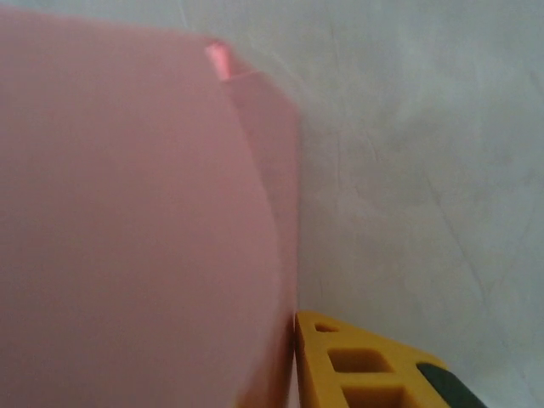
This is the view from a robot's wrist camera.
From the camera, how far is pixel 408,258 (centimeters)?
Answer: Approx. 8.7 cm.
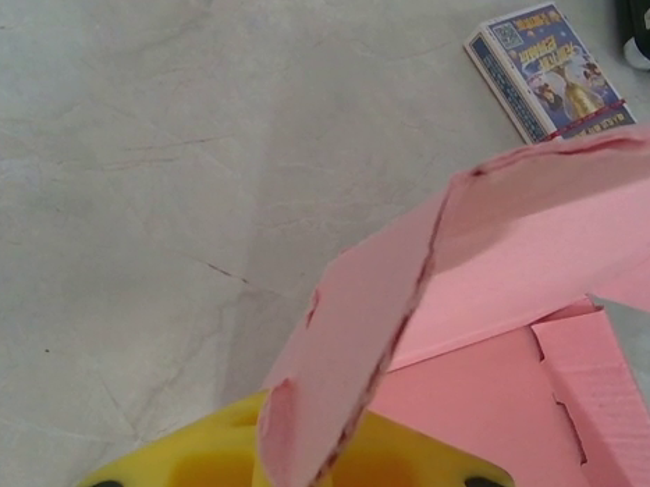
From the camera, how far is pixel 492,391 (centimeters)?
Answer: Approx. 23.9 cm.
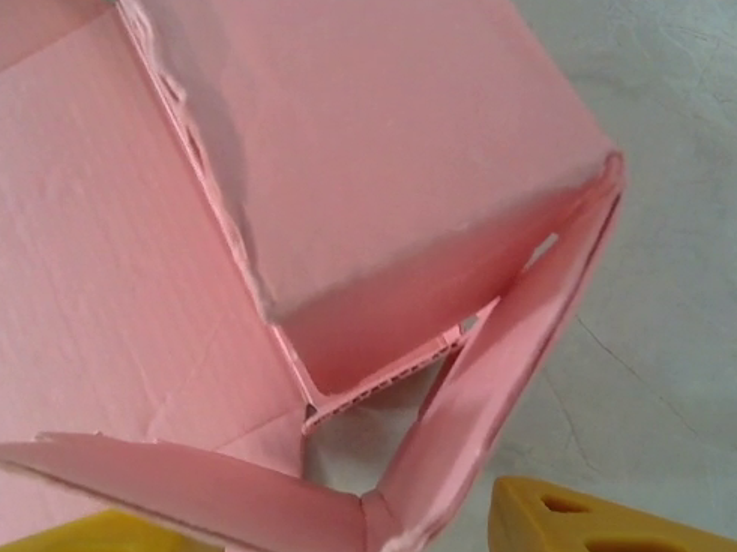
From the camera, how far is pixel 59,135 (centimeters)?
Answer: Approx. 16.4 cm.
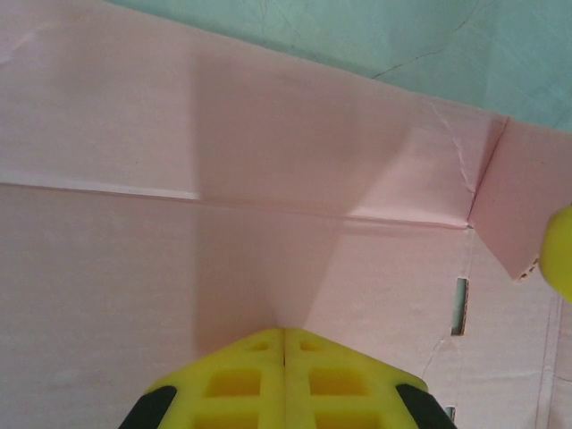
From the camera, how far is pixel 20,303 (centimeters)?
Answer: Approx. 7.1 cm.
